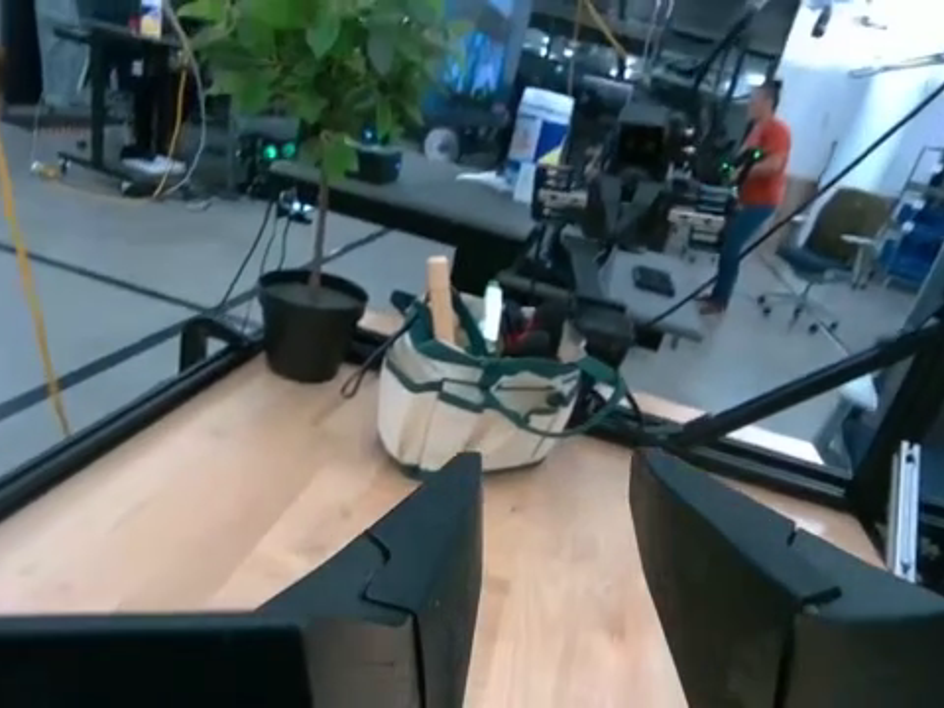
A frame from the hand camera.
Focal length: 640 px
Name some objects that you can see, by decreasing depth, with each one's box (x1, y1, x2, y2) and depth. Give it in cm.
1. blue chair: [757, 246, 852, 334]; 523.1 cm
2. black desk: [53, 20, 181, 181]; 395.3 cm
3. black desk: [271, 151, 533, 293]; 105.3 cm
4. black plant pot: [258, 269, 368, 384]; 67.2 cm
5. white canvas bag: [378, 297, 625, 474]; 54.1 cm
6. potted green plant: [179, 0, 466, 382]; 54.1 cm
7. wooden handle tool: [427, 256, 456, 346]; 51.5 cm

